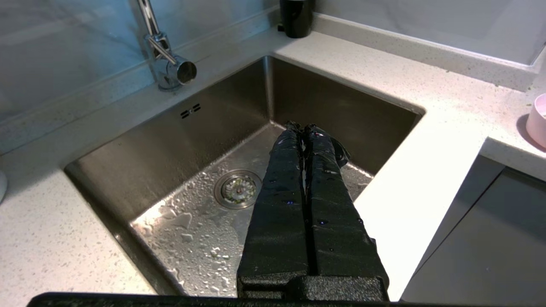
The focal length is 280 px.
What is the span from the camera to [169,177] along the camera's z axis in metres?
0.65

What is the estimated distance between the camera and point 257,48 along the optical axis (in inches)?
27.97

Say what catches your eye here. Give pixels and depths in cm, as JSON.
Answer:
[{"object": "sink", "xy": [127, 179], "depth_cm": 56.9}]

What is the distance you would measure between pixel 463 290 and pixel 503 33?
63.7cm

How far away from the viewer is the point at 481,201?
54.5cm

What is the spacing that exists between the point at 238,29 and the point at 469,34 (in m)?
0.52

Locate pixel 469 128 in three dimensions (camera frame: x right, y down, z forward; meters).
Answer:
(0.328, -0.052, 0.464)

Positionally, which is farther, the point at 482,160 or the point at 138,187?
the point at 138,187

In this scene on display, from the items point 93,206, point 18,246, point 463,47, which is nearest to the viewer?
point 18,246

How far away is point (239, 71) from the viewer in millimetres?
667

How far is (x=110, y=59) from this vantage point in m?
0.54

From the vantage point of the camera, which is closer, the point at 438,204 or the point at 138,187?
the point at 438,204

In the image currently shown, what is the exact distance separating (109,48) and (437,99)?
63.0 centimetres

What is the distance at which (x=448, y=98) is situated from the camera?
0.52 m

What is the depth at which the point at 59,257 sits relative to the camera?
1.113 feet

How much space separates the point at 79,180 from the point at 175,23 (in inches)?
14.85

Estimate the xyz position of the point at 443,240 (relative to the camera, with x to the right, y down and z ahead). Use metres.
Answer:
(0.417, 0.200, 0.678)

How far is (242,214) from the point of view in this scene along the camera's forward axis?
63.7cm
